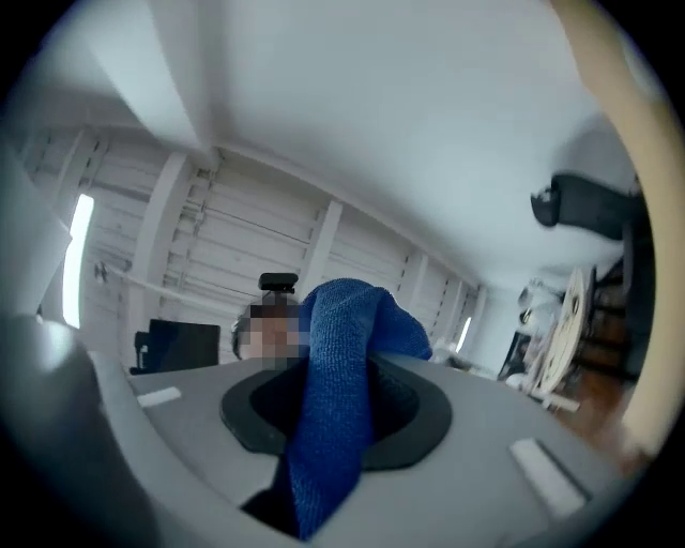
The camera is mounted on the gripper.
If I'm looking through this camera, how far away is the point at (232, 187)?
Around 137 centimeters.

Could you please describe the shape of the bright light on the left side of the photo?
It is a long, narrow rectangular strip.

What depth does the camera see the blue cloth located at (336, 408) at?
Somewhere near 6 centimeters.

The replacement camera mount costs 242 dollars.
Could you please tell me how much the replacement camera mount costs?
242 dollars

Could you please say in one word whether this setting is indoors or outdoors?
Indoors

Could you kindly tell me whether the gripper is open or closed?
The gripper's jaws can't be made out clearly, so I can't tell whether it is open or closed.

